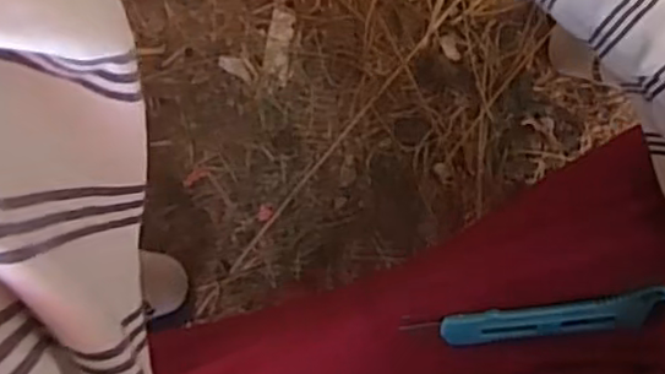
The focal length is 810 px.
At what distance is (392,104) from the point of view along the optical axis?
85.0 centimetres

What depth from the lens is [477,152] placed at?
84.7 cm

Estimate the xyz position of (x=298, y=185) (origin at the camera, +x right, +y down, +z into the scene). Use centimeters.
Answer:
(-3.3, -0.2, 86.5)

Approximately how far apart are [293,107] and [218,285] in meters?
0.199

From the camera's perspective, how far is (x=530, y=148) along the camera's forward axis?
845 millimetres

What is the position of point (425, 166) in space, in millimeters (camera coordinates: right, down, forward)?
(100, -22, 854)

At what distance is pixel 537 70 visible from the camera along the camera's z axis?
82.6 cm

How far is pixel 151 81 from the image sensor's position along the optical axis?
86.3 cm

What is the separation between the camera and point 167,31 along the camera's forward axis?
864 mm

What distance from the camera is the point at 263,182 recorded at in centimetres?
86.8

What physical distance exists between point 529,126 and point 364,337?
1.391 feet

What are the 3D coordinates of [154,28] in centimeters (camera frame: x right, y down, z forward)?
(-17.6, -16.1, 86.2)

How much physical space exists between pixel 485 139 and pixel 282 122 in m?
0.214

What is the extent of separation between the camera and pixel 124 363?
20.2 cm

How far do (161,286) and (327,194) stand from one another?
186mm

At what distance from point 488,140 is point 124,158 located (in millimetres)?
667

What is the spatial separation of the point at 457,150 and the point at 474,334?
38.3 centimetres

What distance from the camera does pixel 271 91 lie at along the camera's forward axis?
860mm
